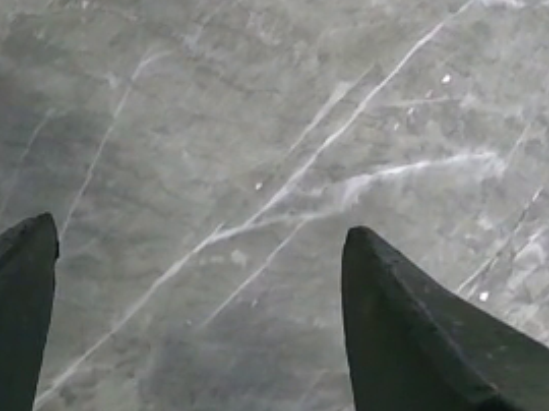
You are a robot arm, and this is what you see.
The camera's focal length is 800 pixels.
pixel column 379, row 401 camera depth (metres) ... 0.115
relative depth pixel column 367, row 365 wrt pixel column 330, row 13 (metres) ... -0.159
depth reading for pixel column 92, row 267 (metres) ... 0.270
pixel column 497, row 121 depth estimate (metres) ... 0.360
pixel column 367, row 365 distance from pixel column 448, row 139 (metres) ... 0.236
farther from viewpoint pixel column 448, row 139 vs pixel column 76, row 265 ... pixel column 448, row 139
